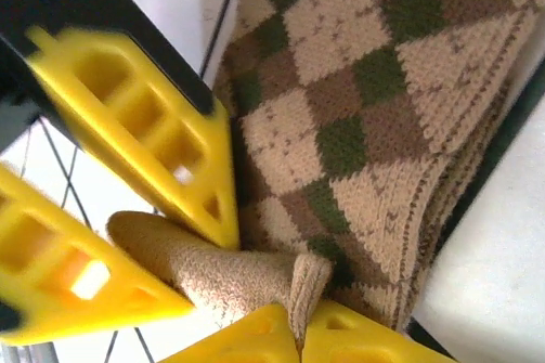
left-right and up-down from the gripper's centerline to the tan-and-brown argyle knitted sock at pixel (388, 18): 1.8cm to the right; 6.2cm up
forward distance from fingertips along the approach axis to the tan-and-brown argyle knitted sock at pixel (388, 18): 2.3cm
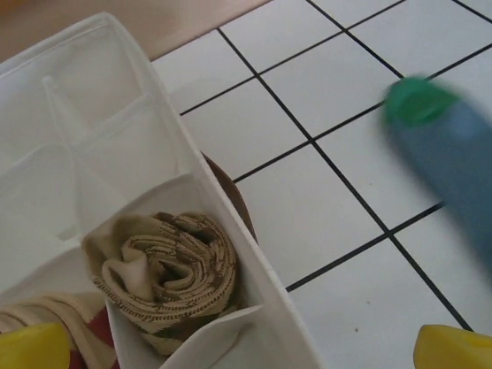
left-right and up-down from the gripper's centerline to the white fabric bin at pixel (95, 152): 10.3cm to the left; 0.2cm up
forward distance from fingertips along the approach axis to the white fabric bin at pixel (95, 152): 17.2cm
